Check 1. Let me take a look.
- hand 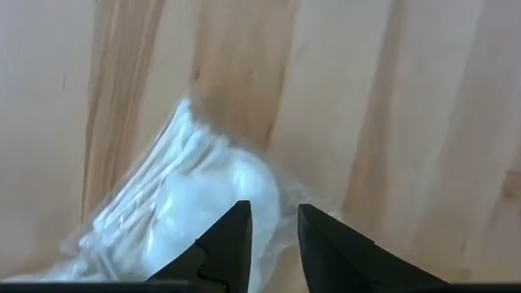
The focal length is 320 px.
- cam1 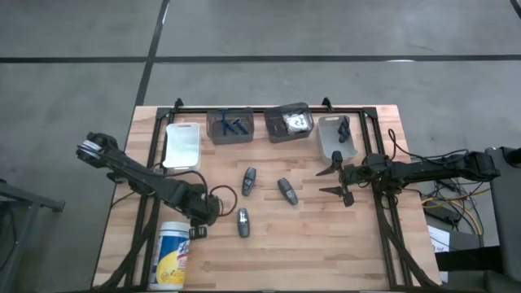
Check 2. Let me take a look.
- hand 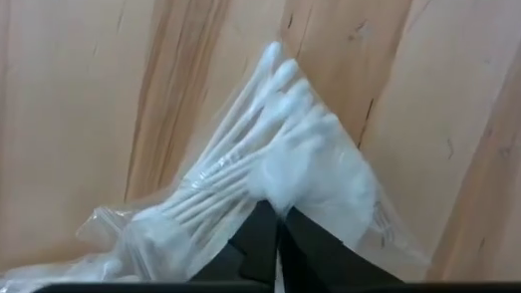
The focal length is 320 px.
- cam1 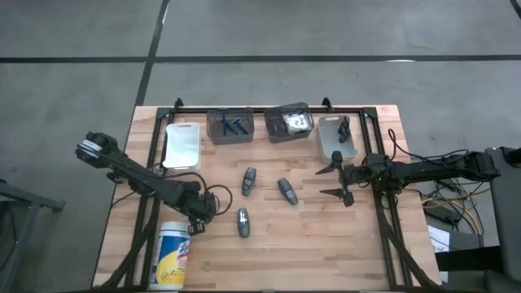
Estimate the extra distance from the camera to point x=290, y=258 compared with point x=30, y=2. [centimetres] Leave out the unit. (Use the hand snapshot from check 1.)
4.1
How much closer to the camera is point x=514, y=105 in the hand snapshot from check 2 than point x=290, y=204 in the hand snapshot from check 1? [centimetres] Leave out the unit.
3.9
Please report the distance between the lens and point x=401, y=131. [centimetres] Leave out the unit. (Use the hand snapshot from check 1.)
16.5
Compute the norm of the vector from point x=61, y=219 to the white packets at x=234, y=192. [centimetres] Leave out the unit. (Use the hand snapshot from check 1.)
8.4
